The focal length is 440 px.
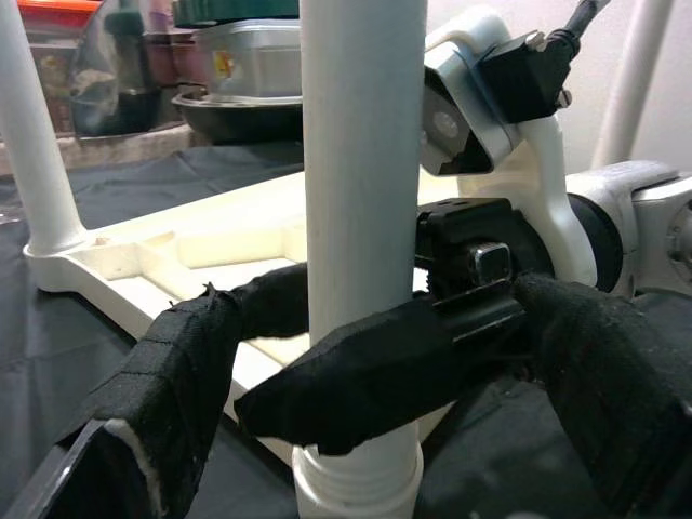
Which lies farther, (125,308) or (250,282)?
(125,308)

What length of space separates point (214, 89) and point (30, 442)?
0.862 metres

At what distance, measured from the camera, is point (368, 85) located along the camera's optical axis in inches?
4.23

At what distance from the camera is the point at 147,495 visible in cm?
6.4

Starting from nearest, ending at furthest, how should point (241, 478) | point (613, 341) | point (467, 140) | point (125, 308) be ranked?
point (613, 341), point (467, 140), point (241, 478), point (125, 308)

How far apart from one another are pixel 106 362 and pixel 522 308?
0.893ft

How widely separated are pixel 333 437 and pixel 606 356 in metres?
0.060

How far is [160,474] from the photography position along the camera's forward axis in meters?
0.066

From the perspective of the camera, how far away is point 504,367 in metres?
0.115

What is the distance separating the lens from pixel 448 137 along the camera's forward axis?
151 millimetres

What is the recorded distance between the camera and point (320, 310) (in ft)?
0.424

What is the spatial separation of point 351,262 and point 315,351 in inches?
1.06

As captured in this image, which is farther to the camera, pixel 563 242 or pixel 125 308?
pixel 125 308

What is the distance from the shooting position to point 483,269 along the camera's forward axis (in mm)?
139

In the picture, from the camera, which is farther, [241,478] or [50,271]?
[50,271]

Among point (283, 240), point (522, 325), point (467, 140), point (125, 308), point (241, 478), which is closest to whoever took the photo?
point (522, 325)

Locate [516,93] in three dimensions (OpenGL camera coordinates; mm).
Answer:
(52, 52, -136)

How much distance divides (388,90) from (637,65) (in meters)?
0.599

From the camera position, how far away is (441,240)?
145 millimetres

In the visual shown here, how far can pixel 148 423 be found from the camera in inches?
2.48

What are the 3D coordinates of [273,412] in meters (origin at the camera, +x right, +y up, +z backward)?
(-0.018, -0.035, -0.101)

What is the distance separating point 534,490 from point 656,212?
138 millimetres

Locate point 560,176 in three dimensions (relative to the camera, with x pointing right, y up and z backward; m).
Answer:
(0.074, 0.029, -0.154)
